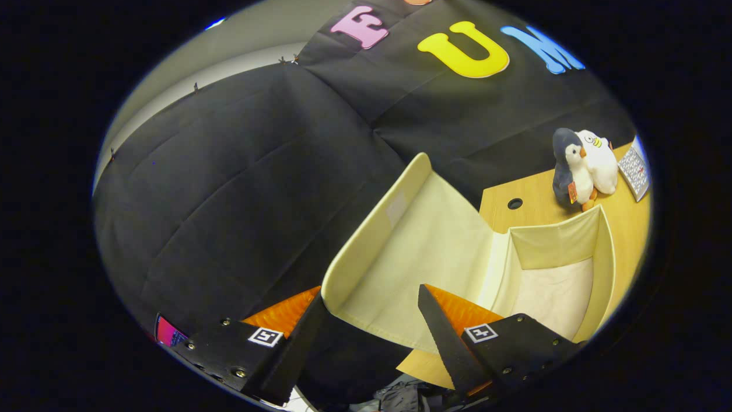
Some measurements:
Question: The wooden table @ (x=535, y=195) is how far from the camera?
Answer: The depth is 16.9 inches.

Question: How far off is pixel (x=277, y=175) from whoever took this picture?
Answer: Close to 22.4 inches.

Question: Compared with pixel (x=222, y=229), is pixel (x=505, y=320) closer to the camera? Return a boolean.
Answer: True

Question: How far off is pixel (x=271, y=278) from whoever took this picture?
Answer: Somewhere near 19.2 inches.

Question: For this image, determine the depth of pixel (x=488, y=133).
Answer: Estimated at 22.8 inches.

